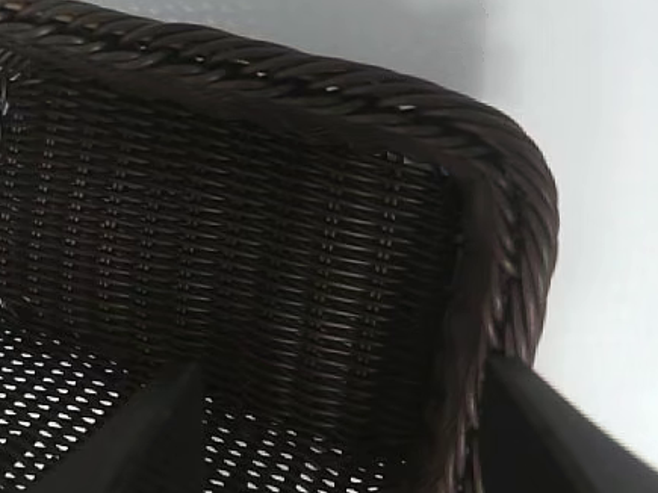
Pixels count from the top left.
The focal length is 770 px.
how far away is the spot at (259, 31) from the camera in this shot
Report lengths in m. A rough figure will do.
0.33 meters
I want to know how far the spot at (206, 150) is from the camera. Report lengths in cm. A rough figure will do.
34 centimeters
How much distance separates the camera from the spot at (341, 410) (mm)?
341 millimeters
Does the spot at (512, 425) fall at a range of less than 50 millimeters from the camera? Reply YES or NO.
NO
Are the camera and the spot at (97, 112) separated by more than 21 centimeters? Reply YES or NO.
YES
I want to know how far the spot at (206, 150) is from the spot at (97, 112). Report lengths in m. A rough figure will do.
0.06 meters
